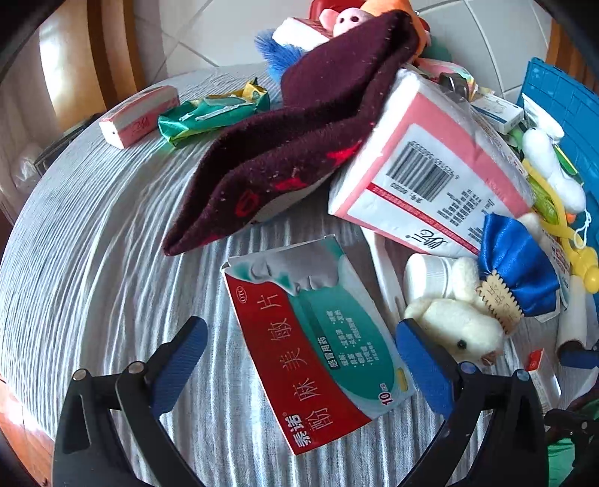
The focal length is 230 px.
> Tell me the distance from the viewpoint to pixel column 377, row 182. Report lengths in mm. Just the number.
100
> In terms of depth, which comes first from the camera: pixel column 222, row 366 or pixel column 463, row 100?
pixel column 222, row 366
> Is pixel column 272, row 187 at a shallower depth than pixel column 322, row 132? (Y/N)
N
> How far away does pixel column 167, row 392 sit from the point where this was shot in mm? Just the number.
63
